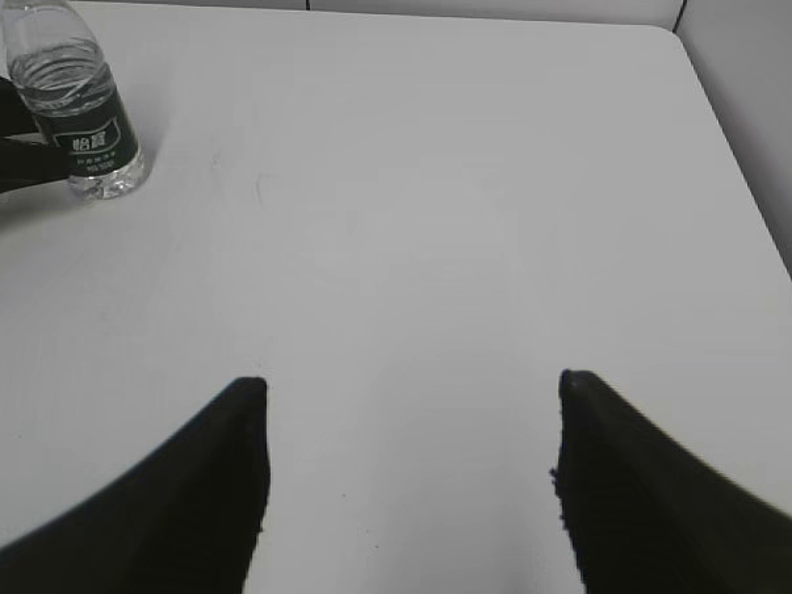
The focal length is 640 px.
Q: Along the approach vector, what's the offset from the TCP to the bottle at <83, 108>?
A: 34.3 cm
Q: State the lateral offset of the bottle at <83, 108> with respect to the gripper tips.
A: Left by 21.2 cm
